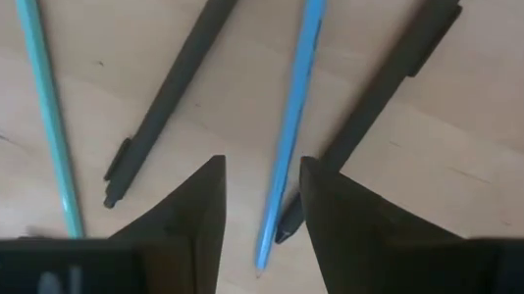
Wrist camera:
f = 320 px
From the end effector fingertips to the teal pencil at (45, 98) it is 11 cm.
